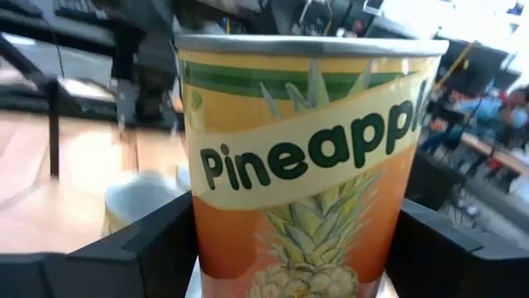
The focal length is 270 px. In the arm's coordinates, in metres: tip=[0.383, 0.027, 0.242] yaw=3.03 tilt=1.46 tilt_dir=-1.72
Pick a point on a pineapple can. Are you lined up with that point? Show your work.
Pineapple can: pixel (302, 166)
Spot straight below the gripper: below the image
Offset right in the image ~ -0.013 m
Offset up in the image ~ -0.036 m, ignoring height (the point only appears above the landing spot because of the viewpoint)
Image right, in the arm's axes = (cos(yaw), sin(yaw)) = (cos(3.03), sin(3.03)) = (-0.994, 0.111)
Image up, in the arm's axes = (-sin(yaw), cos(yaw)) = (-0.111, -0.994)
Move = offset right * image right + offset up * image up = -0.013 * (-0.994, 0.111) + (-0.036) * (-0.111, -0.994) = (0.017, 0.034) m
Goal = tip + move = (0.383, 0.027) + (0.017, 0.034) = (0.400, 0.061) m
Distance to move = sqrt(0.017**2 + 0.034**2) = 0.038 m
Lined up (within 0.02 m)? 0.038 >= 0.02, so no
